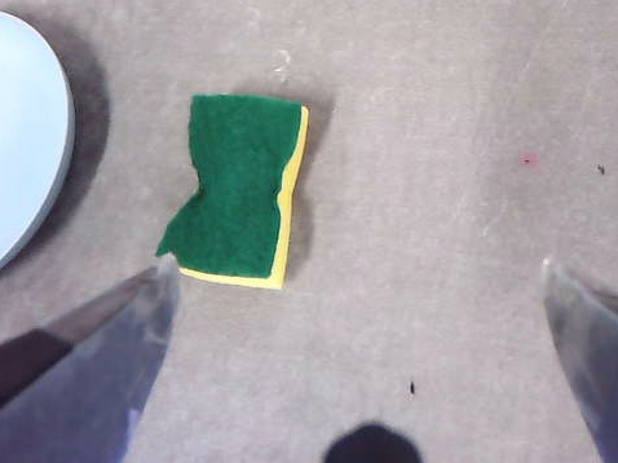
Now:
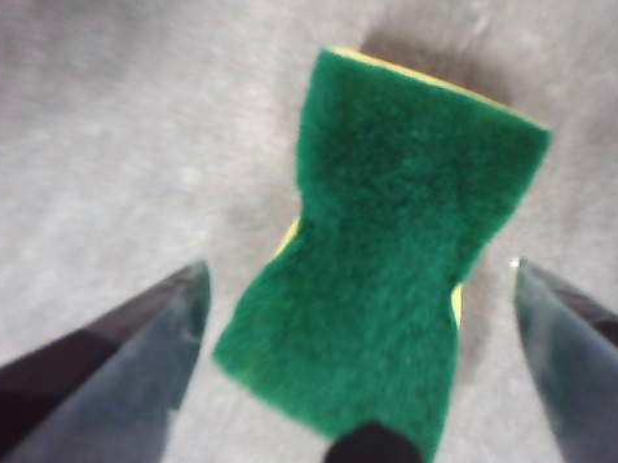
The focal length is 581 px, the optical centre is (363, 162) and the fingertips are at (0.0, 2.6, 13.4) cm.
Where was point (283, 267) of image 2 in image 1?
[188, 201]
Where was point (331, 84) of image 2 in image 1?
[198, 108]
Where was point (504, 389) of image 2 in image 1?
[327, 257]
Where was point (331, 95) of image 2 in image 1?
[198, 113]
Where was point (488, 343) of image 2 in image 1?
[314, 234]
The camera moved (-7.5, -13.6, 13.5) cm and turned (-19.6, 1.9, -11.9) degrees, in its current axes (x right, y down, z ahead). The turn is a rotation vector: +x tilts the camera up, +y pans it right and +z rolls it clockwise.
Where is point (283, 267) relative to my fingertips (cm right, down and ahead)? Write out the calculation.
Match in image 1: (188, 201)
Lens distortion: small
With the camera's turn undone = (188, 201) rotated by (19.6, -1.9, 11.9) degrees = (175, -44)
Shift in y = -44 − 267 = -311 px
Pixels from centre = -44 − 162 = -206 px
Depth = (focal length × move down − pixels from centre × move ahead) ÷ shift = (581 × (-13.6) − (-206) × 13.5) ÷ (-311) = (-7901.6 − (-2781)) ÷ (-311) = -5120.6 ÷ (-311) = 16.5 cm
Right of the camera = (x − centre x) × depth ÷ focal length = (283 − 363) × 16.5 ÷ 581 = -2.3 cm
Down from the camera = (y − centre y) × depth ÷ focal length = (267 − 162) × 16.5 ÷ 581 = 3.0 cm
Offset = (right, down, depth) − fingertips = (-2.3, 3.0, 16.5) − (0.0, 2.6, 13.4) = (-2.3, 0.4, 3.1) cm
Between the fingers? no
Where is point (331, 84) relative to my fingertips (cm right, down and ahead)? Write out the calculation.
Match in image 1: (198, 108)
Lens distortion: small
With the camera's turn undone = (198, 108) rotated by (19.6, -1.9, 11.9) degrees = (196, -149)
Shift in y = -149 − 84 = -233 px
Pixels from centre = -149 − 162 = -311 px
Depth = (focal length × move down − pixels from centre × move ahead) ÷ shift = (581 × (-13.6) − (-311) × 13.5) ÷ (-233) = (-7901.6 − (-4198.5)) ÷ (-233) = -3703.1 ÷ (-233) = 15.9 cm
Right of the camera = (x − centre x) × depth ÷ focal length = (331 − 363) × 15.9 ÷ 581 = -0.9 cm
Down from the camera = (y − centre y) × depth ÷ focal length = (84 − 162) × 15.9 ÷ 581 = -2.1 cm
Offset = (right, down, depth) − fingertips = (-0.9, -2.1, 15.9) − (0.0, 2.6, 13.4) = (-0.9, -4.7, 2.5) cm
Between the fingers? no
